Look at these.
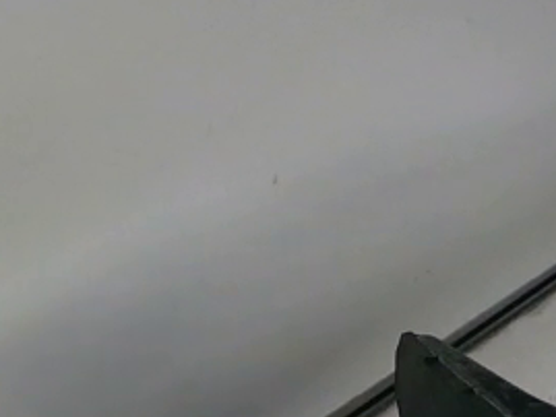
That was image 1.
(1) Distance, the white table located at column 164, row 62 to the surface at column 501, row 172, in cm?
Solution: approximately 18.9 centimeters
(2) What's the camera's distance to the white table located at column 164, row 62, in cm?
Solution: approximately 37.2 centimeters
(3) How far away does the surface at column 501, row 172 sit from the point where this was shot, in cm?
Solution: approximately 44.1 centimeters
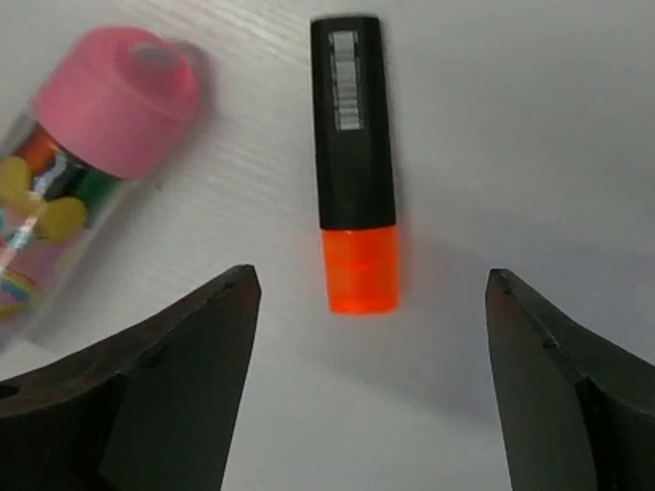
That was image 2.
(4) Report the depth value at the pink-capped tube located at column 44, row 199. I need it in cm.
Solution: approximately 20.8 centimeters
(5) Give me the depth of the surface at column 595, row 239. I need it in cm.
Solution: approximately 22.6 centimeters
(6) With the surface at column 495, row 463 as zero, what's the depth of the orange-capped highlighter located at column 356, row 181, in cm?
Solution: approximately -3.7 centimeters
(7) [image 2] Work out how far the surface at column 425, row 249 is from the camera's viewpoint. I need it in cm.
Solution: approximately 23.5 centimeters
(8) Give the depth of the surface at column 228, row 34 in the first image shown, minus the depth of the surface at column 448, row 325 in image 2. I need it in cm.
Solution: 14.5 centimeters
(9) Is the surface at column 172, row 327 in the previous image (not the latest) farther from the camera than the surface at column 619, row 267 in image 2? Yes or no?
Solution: yes
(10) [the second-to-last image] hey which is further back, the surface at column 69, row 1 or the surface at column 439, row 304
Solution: the surface at column 439, row 304
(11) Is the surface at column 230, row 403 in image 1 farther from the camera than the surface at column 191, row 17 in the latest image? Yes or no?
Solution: yes
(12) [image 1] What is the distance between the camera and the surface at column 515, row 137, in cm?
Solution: approximately 44.8 centimeters
